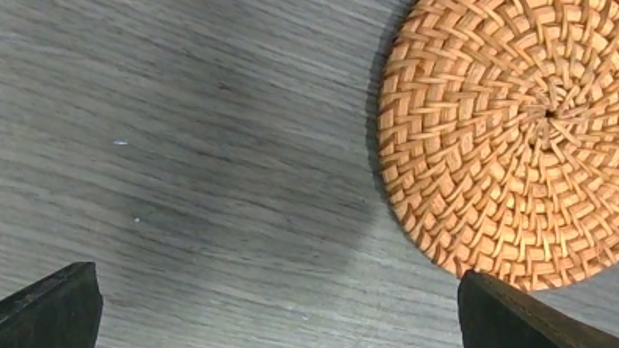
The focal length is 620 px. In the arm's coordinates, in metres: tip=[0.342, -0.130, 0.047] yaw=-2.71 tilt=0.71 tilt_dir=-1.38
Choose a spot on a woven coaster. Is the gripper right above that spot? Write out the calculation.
Woven coaster: pixel (546, 90)
Going straight down, the gripper lands at: (257, 246)
Error right in the image: about 0.083 m
Error up in the image: about 0.047 m
Image right, in the arm's axes = (cos(yaw), sin(yaw)) = (cos(-2.71), sin(-2.71)) = (-0.908, -0.418)
Image up, in the arm's axes = (-sin(yaw), cos(yaw)) = (0.418, -0.908)
Move = error right * image right + error up * image up = 0.083 * (-0.908, -0.418) + 0.047 * (0.418, -0.908) = (-0.056, -0.077) m
Goal = tip + move = (0.342, -0.130) + (-0.056, -0.077) = (0.286, -0.207) m
Distance to move = sqrt((-0.056)^2 + (-0.077)^2) = 0.095 m
Lined up (within 0.02 m)? 0.095 >= 0.02, so no
